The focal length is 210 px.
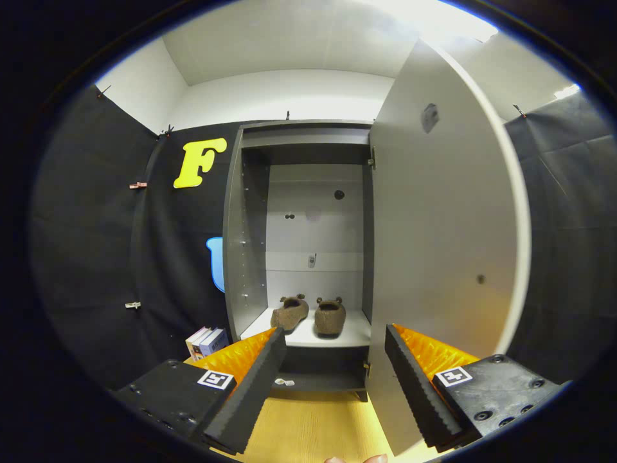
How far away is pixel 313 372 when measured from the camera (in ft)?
1.644

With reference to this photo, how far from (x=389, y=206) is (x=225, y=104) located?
4.000 ft

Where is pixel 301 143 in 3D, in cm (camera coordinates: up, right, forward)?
(25.7, -2.4, 49.8)

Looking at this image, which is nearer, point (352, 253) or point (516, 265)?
point (516, 265)

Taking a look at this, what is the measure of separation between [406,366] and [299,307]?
50.2 cm

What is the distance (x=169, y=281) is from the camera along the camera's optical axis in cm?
81.9

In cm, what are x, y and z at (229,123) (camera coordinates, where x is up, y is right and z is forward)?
(65.3, -44.1, 92.3)

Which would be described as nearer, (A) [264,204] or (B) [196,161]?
(A) [264,204]

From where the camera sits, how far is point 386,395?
10.30 inches

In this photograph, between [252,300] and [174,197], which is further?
[174,197]

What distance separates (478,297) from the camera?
119 mm

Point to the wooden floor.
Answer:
(312, 424)

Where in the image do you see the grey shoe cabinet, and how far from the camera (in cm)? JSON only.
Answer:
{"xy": [251, 231], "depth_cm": 60.8}

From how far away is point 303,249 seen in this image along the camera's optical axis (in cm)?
74.1

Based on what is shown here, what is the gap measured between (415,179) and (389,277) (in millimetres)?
202

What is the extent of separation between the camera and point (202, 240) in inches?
33.64

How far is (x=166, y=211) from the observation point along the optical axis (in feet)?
2.828

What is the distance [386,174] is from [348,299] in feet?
1.750

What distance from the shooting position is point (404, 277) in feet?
0.916
